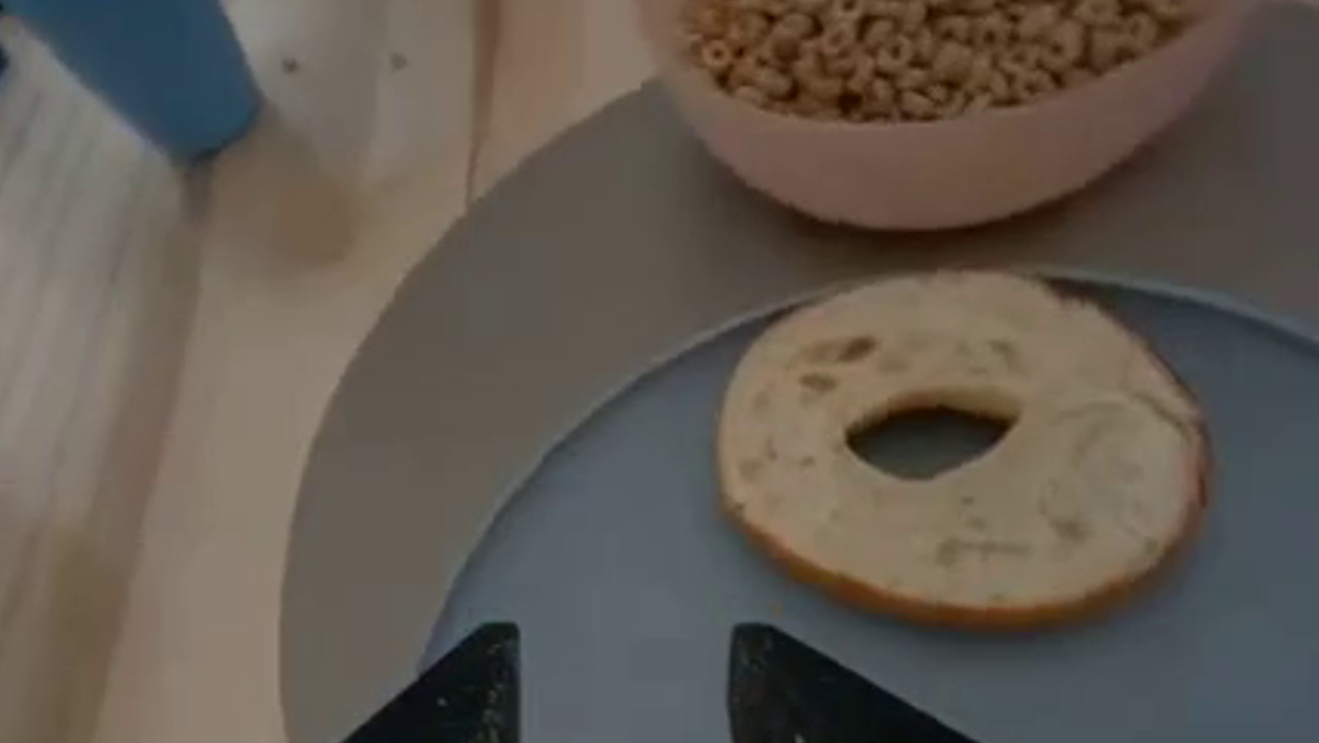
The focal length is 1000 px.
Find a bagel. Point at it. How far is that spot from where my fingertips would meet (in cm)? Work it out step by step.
Where the fingertips would meet: at (642, 681), depth ~ 11.0 cm
Bagel: at (1018, 541), depth ~ 22.6 cm
Forward = object depth - fingertip depth = 22.6 - 11.0 = 11.6 cm
Right of the fingertips ~ 9.6 cm
Down from the fingertips ~ -1.1 cm
Distance = sqrt(forward**2 + right**2 + down**2) = sqrt(11.6**2 + 9.6**2 + (-1.1)**2) = 15.1 cm
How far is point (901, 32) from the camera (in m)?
0.284
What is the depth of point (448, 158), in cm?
39.1
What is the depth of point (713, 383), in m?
0.281
